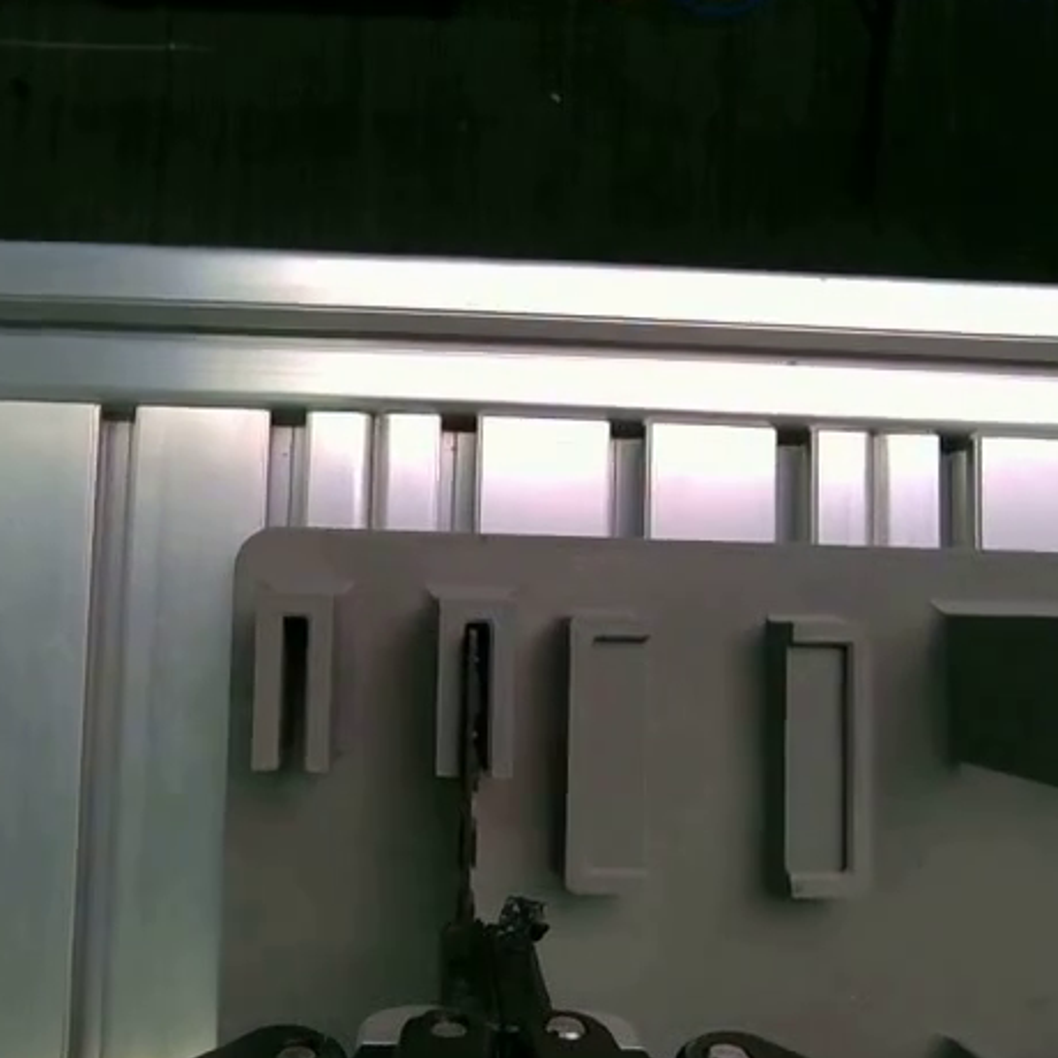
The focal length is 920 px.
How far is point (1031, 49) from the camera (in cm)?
106.6
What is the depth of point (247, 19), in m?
1.021
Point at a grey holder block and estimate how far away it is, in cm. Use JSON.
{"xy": [819, 725], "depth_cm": 19.5}
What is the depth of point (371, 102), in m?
1.021
